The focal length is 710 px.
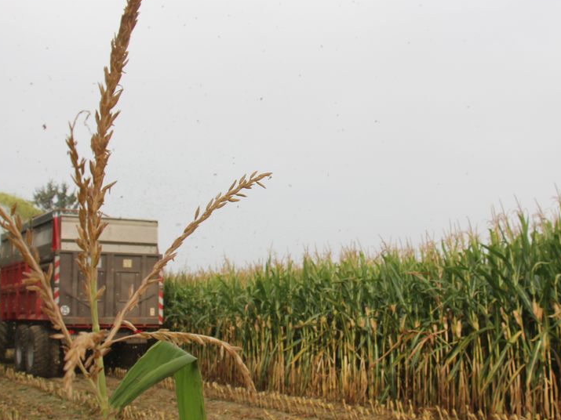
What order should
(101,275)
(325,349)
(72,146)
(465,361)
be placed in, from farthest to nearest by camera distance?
(101,275) > (325,349) > (465,361) > (72,146)

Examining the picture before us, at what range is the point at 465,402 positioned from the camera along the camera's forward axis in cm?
844

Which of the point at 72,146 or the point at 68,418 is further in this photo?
the point at 68,418

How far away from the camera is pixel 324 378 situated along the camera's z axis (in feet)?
34.4

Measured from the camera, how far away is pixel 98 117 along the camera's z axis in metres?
1.21

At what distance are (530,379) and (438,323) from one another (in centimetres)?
175

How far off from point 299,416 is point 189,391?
7956 mm

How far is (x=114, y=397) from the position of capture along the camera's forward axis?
1272 mm

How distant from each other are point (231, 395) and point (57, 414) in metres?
2.62

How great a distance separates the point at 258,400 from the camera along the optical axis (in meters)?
9.93

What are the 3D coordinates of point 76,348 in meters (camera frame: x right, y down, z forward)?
(-0.31, 0.21, 1.07)

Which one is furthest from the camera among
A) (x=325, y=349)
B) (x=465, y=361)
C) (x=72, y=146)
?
(x=325, y=349)

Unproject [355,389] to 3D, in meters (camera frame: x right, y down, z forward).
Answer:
(1.03, 2.50, 9.97)

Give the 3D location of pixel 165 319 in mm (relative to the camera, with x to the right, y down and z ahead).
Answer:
(-2540, 2406, 15598)

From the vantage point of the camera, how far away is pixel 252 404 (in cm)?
1005

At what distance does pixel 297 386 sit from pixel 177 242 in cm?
1019

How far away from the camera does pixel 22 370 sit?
14.4 m

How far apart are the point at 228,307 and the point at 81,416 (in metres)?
4.40

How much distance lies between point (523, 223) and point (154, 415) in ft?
16.2

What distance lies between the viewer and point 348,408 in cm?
905

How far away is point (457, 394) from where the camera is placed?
353 inches

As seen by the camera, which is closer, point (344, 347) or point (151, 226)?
point (344, 347)
